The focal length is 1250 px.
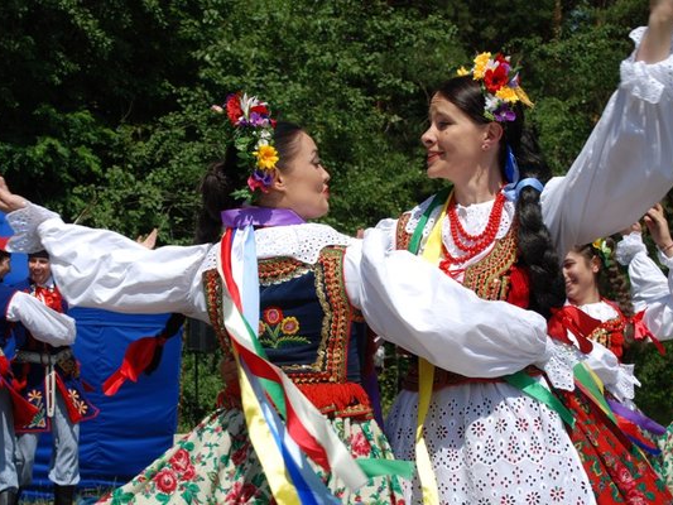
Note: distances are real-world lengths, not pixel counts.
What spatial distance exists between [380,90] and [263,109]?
31.6 feet

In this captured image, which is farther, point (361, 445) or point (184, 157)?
point (184, 157)

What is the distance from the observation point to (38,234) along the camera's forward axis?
3721 mm

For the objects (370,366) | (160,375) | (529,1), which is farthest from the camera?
(529,1)

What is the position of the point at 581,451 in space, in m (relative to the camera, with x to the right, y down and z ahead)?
(0.64, 0.52, 3.24)

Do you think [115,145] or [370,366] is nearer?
[370,366]

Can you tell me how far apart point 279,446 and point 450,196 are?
922 mm

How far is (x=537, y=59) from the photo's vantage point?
13857 millimetres

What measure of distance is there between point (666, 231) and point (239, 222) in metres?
1.54

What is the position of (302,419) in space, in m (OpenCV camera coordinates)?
(-0.09, 0.42, 3.16)

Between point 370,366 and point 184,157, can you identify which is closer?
point 370,366

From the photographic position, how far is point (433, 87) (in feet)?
42.9

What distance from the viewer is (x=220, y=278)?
341 cm

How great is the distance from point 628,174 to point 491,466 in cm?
82

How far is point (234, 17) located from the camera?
37.2 ft

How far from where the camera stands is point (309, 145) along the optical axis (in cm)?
368

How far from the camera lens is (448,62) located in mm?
12823

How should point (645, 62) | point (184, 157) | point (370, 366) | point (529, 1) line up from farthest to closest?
point (529, 1), point (184, 157), point (370, 366), point (645, 62)

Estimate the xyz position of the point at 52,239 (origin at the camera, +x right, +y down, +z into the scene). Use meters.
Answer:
(-0.83, -0.04, 3.67)

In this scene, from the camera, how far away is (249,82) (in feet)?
33.7

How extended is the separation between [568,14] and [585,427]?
13.3 meters

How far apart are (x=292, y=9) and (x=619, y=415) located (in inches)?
312

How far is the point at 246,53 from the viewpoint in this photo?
10.5 meters
